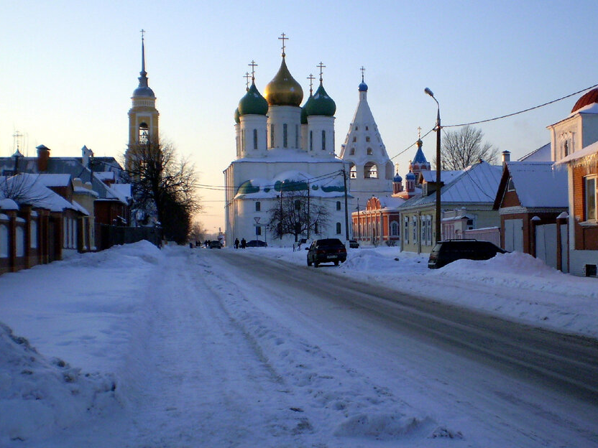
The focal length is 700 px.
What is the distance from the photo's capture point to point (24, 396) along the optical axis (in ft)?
20.3

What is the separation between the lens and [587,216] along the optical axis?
2502 cm

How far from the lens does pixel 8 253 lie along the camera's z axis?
2283 centimetres

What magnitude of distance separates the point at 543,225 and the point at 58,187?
2793 cm

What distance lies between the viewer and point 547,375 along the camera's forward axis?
27.8 ft

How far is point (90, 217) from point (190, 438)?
139 feet

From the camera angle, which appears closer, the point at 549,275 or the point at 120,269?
the point at 549,275

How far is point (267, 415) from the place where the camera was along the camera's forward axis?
6.66m

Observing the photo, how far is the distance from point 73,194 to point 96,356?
41457 millimetres

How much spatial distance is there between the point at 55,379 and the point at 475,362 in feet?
17.7

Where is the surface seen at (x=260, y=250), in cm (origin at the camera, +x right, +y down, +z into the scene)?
(-384, 273, 7125)

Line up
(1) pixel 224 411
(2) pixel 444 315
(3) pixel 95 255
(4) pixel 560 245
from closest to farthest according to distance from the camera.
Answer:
1. (1) pixel 224 411
2. (2) pixel 444 315
3. (4) pixel 560 245
4. (3) pixel 95 255

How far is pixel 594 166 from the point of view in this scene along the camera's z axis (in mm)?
24212

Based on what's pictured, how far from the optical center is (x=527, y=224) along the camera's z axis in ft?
100

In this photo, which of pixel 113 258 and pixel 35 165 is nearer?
pixel 113 258

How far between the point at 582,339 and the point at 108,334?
7.56 metres

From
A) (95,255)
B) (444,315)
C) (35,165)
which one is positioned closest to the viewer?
(444,315)

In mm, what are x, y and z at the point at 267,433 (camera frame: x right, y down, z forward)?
(-269, 1817, 6095)

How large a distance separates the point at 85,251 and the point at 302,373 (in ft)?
115

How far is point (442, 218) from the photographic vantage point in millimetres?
46751

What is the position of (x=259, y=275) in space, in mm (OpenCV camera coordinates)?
(-1654, 2155, 29550)

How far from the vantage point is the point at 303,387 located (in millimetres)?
7747

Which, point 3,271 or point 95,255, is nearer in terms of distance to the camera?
point 3,271
